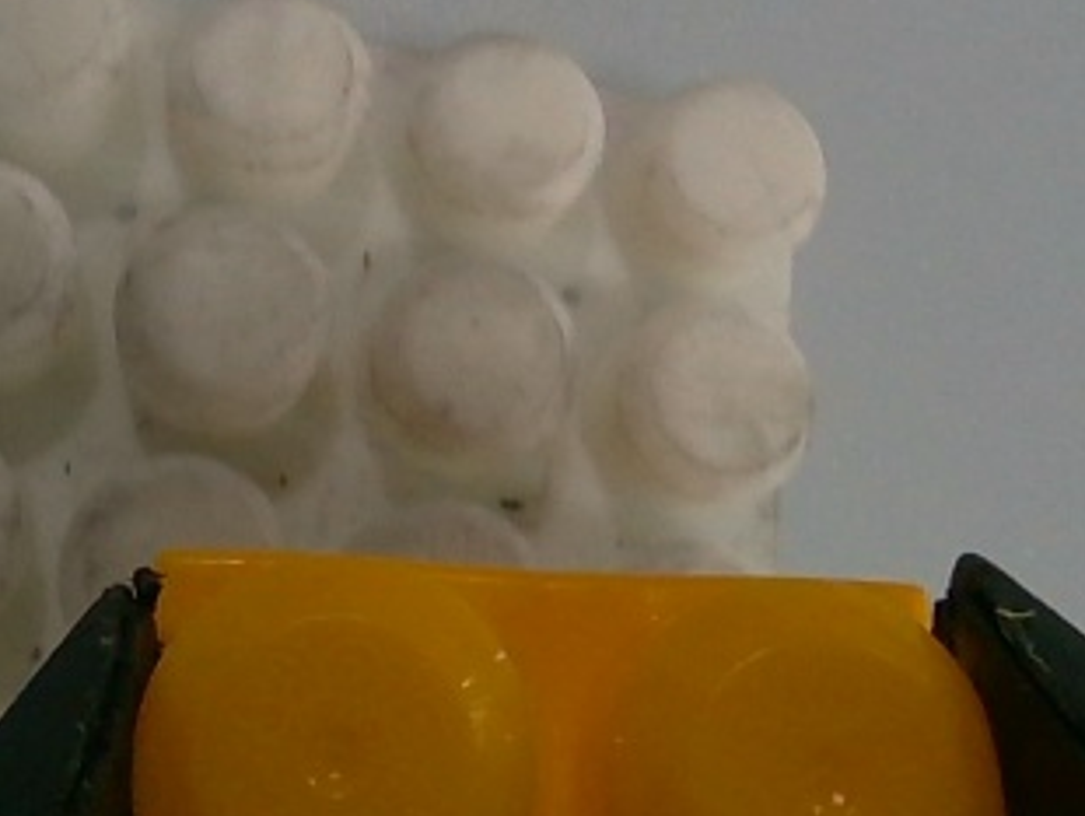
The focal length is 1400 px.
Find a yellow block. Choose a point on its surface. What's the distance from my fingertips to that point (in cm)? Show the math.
Where the fingertips would meet: at (506, 570), depth ≈ 10.2 cm
Yellow block: at (442, 779), depth ≈ 8.4 cm
Forward = object depth - fingertip depth = 8.4 - 10.2 = -1.8 cm
Right of the fingertips ≈ -0.5 cm
Down from the fingertips ≈ 0.9 cm
Straight-line distance = √(forward² + right² + down²) = √((-1.8)² + (-0.5)² + 0.9²) = 2.1 cm
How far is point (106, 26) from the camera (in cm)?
17.6
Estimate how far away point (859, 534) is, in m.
0.20
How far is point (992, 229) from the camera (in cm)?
21.7
